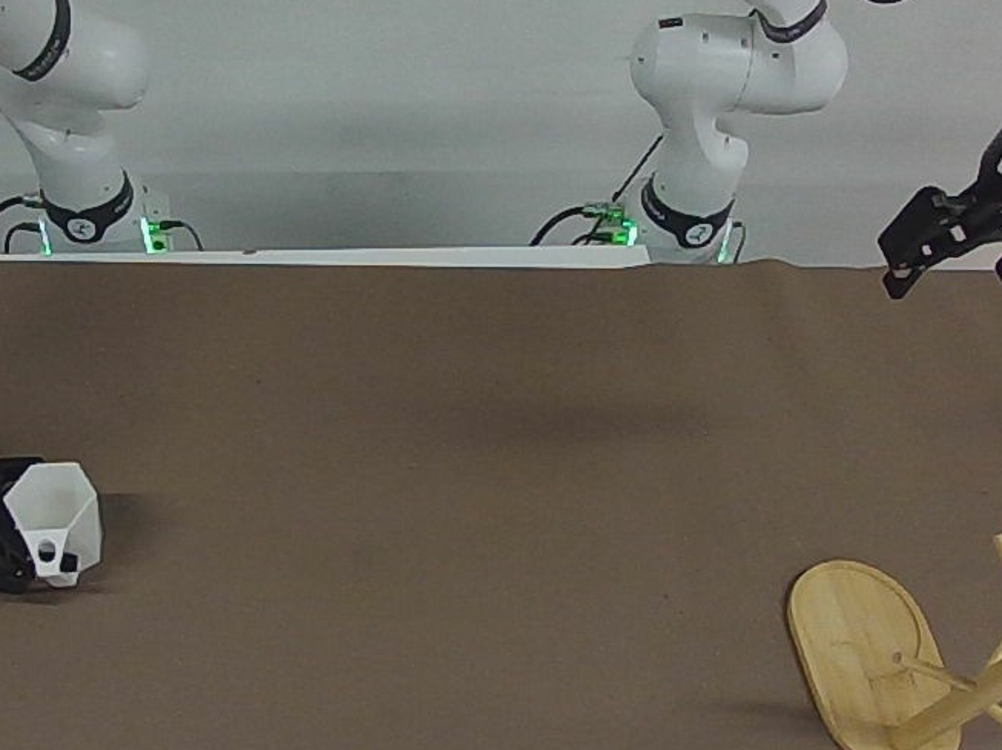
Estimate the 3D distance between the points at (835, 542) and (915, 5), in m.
1.160
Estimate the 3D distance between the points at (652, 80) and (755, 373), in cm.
37.5
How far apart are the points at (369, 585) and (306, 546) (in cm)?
8.0
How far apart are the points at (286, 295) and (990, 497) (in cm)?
85.3
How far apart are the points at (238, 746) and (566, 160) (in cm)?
140.7
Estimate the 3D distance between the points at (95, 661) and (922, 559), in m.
0.861
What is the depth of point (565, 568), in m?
0.988
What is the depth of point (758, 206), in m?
1.992
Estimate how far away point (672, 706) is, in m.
0.902
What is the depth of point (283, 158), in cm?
185.2
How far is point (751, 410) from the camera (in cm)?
110.4
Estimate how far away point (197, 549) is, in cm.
99.1
